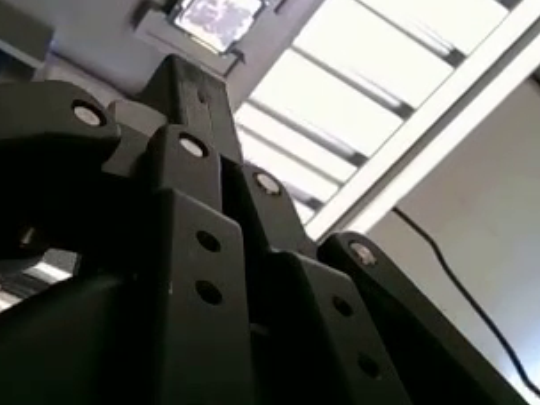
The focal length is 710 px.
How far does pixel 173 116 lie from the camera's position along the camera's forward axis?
13.7 cm

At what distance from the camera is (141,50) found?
1.149 ft

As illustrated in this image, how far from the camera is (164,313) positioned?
0.08 metres

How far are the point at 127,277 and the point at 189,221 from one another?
1.1 cm

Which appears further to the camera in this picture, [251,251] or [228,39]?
[228,39]

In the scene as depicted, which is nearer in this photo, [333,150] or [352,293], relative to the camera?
[352,293]

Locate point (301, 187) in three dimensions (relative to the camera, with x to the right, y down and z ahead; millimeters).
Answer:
(18, -10, 430)

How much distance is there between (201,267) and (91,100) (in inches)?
1.71

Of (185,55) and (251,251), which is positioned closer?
(251,251)

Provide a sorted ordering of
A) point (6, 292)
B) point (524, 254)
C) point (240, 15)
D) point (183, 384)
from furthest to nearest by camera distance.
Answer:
point (524, 254)
point (6, 292)
point (240, 15)
point (183, 384)

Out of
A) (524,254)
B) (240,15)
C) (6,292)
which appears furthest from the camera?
(524,254)

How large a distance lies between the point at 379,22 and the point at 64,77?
0.537ft

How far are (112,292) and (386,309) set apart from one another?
46 millimetres

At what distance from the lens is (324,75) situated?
38.3 cm

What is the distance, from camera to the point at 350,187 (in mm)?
434

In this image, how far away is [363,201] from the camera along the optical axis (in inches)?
17.48

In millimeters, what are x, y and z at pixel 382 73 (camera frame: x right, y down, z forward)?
(60, -70, 388)

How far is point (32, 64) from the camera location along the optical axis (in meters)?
0.31

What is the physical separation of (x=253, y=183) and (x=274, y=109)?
272 mm

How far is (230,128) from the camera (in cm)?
14.2

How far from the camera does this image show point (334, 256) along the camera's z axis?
0.12 meters

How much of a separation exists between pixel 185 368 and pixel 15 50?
27.0cm

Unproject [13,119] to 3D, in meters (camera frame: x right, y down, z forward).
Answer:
(-0.036, -0.011, 0.094)
